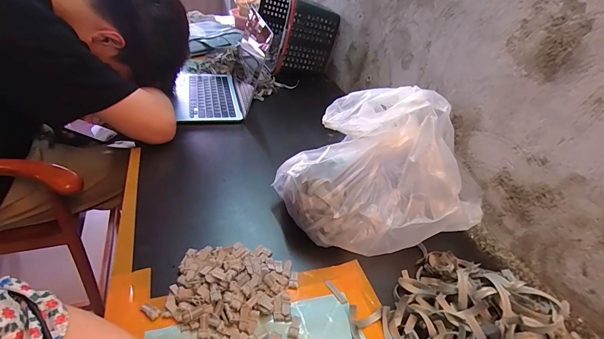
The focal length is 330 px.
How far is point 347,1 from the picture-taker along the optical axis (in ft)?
3.54

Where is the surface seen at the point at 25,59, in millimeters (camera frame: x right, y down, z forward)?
(-467, -186, 528)

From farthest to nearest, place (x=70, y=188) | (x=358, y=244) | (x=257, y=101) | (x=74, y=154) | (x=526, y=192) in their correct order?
(x=257, y=101)
(x=74, y=154)
(x=70, y=188)
(x=526, y=192)
(x=358, y=244)

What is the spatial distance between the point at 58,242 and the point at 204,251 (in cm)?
57.9

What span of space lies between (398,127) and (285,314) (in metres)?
0.31

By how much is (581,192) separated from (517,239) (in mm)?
120

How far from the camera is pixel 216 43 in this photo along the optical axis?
1325 millimetres

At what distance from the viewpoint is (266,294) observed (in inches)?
15.94

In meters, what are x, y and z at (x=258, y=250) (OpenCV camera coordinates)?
(-0.064, 0.117, 0.469)

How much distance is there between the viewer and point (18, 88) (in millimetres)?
553

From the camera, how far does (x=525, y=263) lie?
52.8 centimetres

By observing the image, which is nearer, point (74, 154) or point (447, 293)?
point (447, 293)

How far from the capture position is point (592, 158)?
44.0cm

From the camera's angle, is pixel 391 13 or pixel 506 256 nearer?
pixel 506 256

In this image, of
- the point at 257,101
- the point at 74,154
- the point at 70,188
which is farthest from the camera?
the point at 257,101

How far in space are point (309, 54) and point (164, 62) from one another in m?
0.54

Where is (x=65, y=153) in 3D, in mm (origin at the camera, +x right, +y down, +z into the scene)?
(-568, -38, 757)

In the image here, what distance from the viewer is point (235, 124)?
79.9 centimetres

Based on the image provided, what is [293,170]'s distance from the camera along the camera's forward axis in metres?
0.50

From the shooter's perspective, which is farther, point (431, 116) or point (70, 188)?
point (70, 188)

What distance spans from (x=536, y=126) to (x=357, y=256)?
32.4 cm

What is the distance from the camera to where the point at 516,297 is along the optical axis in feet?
1.27

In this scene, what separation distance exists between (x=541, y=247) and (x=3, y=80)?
911 mm
